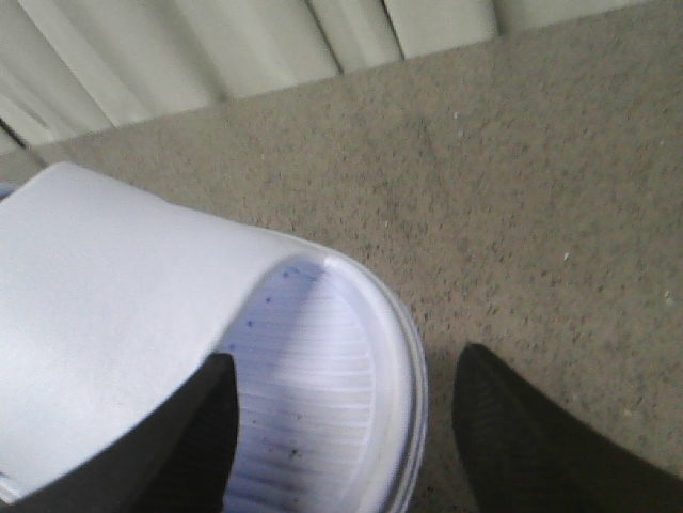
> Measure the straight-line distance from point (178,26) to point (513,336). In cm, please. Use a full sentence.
The real-world distance between point (178,26) and point (513,336) is approximately 52.6 cm.
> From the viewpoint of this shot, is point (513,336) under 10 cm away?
No.
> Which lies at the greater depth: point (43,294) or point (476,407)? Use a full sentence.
Of the pair point (43,294) and point (476,407), the one farther out is point (43,294).
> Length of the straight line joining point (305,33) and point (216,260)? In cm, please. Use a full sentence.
A string stretched from point (305,33) to point (216,260) would measure 45.6 cm.
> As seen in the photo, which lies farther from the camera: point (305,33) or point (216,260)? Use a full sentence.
Comparing how far point (305,33) and point (216,260) are from the camera, the farther is point (305,33).
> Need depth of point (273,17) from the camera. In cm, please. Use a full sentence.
The camera sees point (273,17) at a depth of 55.1 cm.
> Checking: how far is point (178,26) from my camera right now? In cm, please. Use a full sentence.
Point (178,26) lies at roughly 61.0 cm from the camera.
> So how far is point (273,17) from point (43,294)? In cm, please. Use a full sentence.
Going straight from point (273,17) to point (43,294) covers 46.6 cm.
